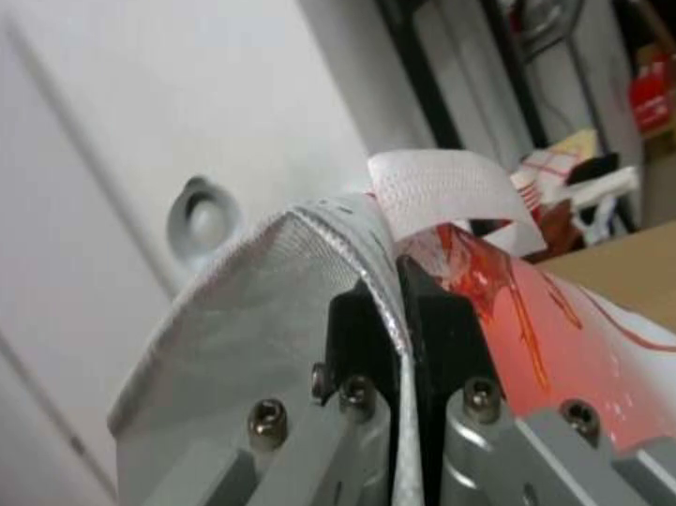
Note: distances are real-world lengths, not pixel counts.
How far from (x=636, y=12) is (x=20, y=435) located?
284.1 centimetres

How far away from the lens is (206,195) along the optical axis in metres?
0.784

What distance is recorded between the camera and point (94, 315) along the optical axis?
1235mm

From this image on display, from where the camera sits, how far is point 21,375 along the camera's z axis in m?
1.204

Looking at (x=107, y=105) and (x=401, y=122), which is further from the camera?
(x=107, y=105)

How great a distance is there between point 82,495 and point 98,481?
0.047 meters

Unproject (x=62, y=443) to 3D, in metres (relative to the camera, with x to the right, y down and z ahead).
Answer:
(-0.754, 0.392, 1.251)

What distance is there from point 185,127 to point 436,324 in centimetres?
107.4

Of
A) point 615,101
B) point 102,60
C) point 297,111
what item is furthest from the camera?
point 615,101

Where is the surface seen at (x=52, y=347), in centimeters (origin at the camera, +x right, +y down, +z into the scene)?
(-75.7, 18.9, 122.1)

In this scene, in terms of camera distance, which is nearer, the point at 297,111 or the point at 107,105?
the point at 297,111

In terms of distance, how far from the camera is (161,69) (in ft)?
3.429

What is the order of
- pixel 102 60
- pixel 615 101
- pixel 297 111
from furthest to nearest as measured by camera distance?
1. pixel 615 101
2. pixel 102 60
3. pixel 297 111

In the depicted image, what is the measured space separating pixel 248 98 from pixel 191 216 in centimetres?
26.8

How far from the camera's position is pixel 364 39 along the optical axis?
3.064 feet

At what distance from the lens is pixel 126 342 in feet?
4.154

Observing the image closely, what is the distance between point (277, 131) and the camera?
95.3 cm

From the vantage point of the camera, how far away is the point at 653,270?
605 mm

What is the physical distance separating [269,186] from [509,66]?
78.0 cm

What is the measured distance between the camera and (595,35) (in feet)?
6.680

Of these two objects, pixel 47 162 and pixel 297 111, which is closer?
pixel 297 111

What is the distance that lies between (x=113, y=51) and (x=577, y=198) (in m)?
1.158

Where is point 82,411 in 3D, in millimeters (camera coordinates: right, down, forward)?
(-706, 330, 1264)
